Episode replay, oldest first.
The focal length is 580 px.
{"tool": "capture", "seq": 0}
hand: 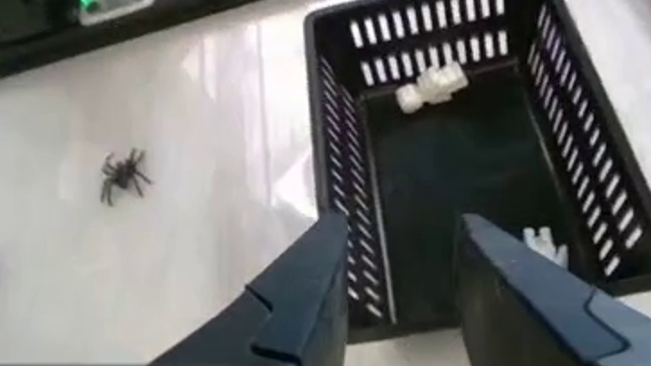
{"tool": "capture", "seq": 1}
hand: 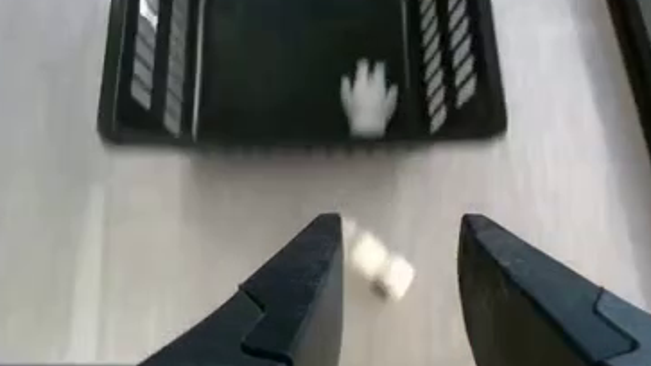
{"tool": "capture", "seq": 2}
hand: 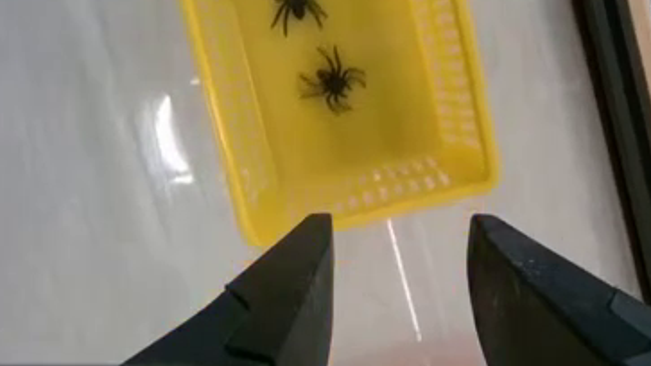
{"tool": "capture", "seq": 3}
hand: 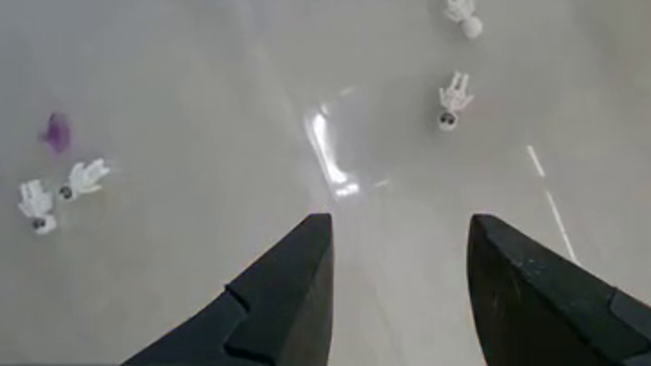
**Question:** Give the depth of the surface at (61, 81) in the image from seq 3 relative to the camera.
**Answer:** 37.8 centimetres

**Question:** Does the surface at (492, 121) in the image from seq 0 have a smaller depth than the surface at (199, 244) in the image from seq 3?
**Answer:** Yes

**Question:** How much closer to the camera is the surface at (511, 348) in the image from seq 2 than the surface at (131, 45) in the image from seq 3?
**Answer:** 28.2 centimetres

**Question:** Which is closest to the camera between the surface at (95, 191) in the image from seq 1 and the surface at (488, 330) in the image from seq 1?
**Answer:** The surface at (488, 330) in the image from seq 1

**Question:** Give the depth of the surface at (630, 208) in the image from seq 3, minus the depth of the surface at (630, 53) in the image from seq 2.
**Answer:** 5.2 centimetres

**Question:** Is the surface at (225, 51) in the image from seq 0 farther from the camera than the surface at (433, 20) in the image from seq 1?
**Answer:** Yes

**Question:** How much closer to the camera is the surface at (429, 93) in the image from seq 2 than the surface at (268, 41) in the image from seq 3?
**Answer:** 6.5 centimetres

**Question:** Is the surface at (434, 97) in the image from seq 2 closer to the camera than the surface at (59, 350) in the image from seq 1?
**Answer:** No

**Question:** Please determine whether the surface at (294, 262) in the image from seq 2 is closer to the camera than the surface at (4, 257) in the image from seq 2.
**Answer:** Yes

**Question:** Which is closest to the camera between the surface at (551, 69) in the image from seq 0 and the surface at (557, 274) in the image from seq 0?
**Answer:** The surface at (557, 274) in the image from seq 0

